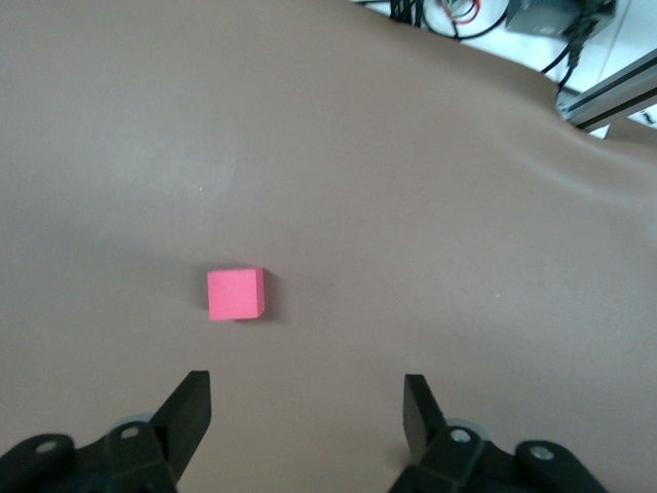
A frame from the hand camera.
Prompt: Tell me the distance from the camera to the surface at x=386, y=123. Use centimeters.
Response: about 54.4 cm

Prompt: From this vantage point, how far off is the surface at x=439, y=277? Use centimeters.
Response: about 54.7 cm

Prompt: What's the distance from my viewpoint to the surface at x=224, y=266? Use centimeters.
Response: about 54.3 cm

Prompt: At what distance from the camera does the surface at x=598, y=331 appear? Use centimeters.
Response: about 55.1 cm

